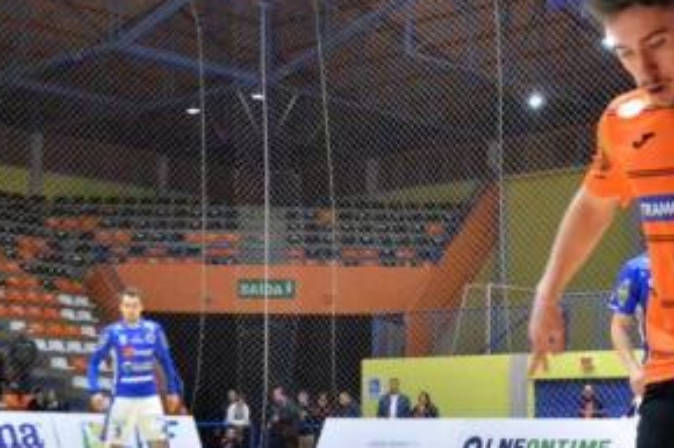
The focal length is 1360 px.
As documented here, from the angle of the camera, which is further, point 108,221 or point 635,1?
point 108,221

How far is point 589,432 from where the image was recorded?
17205mm

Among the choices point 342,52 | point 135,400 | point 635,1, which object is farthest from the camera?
point 342,52

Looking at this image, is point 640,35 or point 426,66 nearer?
point 640,35

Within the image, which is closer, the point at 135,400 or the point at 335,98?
the point at 135,400

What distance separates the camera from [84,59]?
75.4ft

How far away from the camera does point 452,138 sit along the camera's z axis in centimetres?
2350

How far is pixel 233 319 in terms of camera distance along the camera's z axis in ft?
74.6

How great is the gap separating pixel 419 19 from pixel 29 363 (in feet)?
26.3

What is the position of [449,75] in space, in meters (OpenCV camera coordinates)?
(1.68, -2.22, 20.62)

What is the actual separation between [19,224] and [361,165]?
6.79 meters

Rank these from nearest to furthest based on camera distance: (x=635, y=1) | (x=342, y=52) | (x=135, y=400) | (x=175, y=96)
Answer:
(x=635, y=1) → (x=135, y=400) → (x=342, y=52) → (x=175, y=96)

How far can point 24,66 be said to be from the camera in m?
22.8

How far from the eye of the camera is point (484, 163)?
939 inches

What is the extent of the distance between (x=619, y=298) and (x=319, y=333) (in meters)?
15.0

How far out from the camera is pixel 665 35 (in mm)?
2943

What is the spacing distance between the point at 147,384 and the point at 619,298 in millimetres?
5323

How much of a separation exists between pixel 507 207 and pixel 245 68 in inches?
275

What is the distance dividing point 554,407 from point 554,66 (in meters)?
5.57

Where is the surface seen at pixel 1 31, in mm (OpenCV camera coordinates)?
(-5434, -3108, 22075)

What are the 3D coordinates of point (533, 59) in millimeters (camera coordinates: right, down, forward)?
(2754, -2303, 19369)

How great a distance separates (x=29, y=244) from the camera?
972 inches

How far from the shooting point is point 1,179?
26337mm
